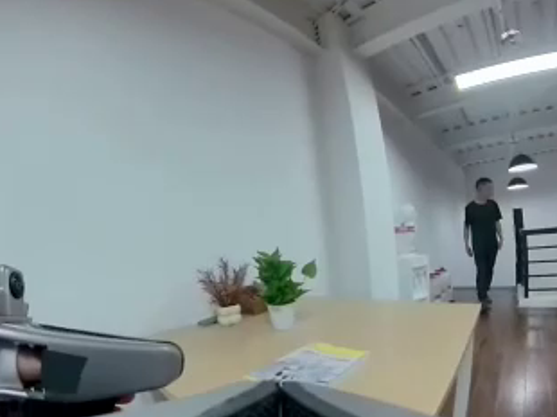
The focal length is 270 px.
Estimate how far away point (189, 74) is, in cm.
118.7
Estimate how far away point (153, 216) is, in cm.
105.7
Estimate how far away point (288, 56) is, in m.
1.747
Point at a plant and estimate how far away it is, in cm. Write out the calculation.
Position in the image: (225, 283)
Edge pixels: (198, 275), (243, 289)
Span in pixels = √((243 − 198)² + (289 − 275)²) = 47 px
Actual span ≈ 19.1 cm
Distance from the camera = focal length × actual span / span in pixels = 270 × 19.1 / 47 = 109.7 cm
